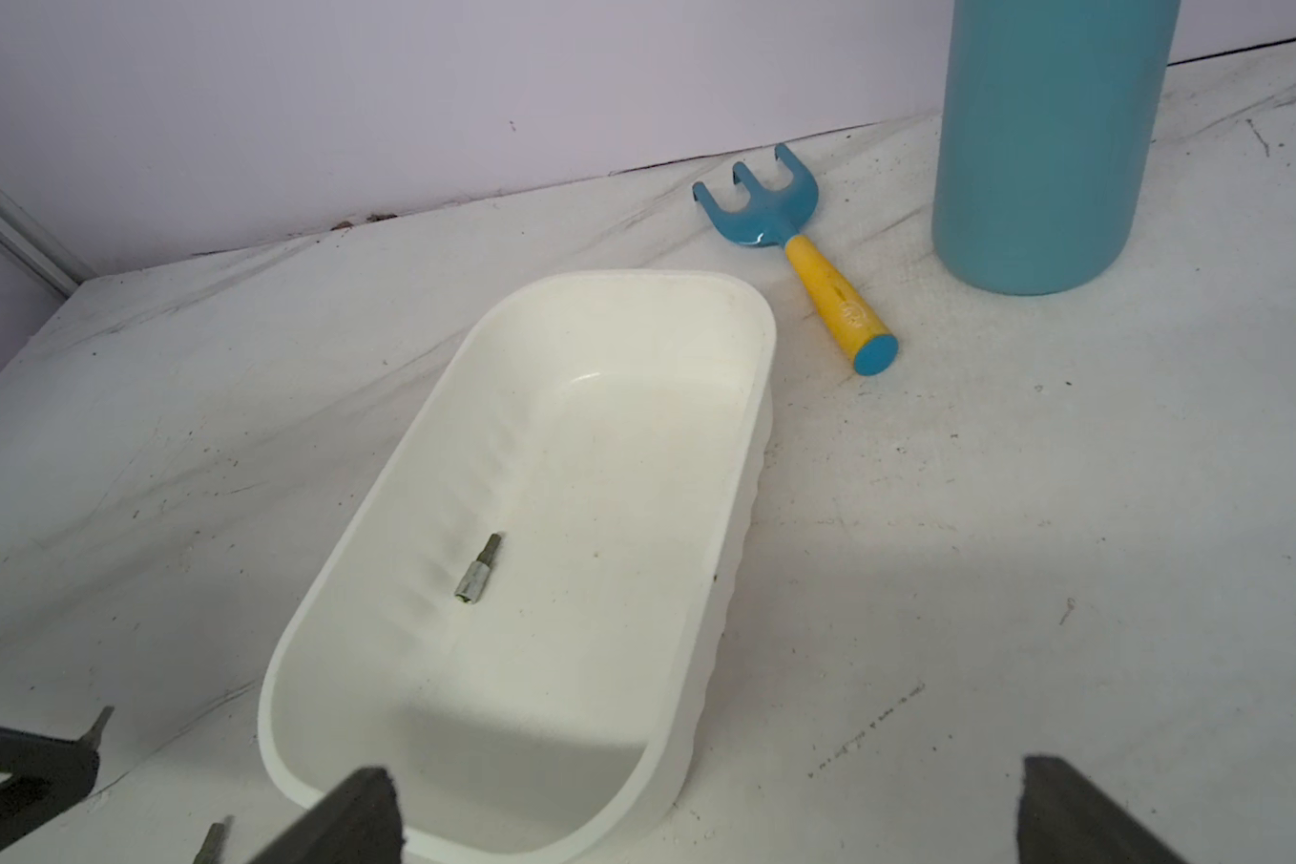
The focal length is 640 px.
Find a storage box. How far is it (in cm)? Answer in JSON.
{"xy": [590, 485], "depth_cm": 33.8}
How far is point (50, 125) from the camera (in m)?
0.546
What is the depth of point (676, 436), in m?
0.343
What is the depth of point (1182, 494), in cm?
26.5
